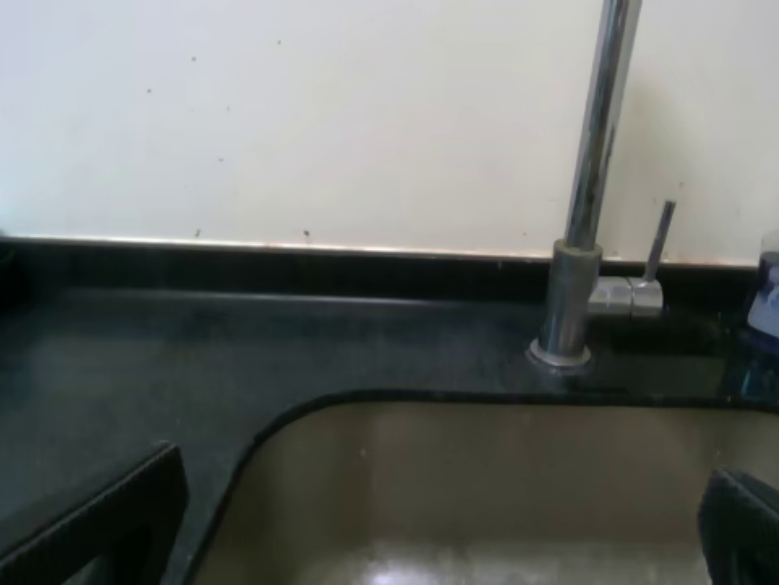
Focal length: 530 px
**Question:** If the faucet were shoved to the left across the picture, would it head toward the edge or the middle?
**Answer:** the middle

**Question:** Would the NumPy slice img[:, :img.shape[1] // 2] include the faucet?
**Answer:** no

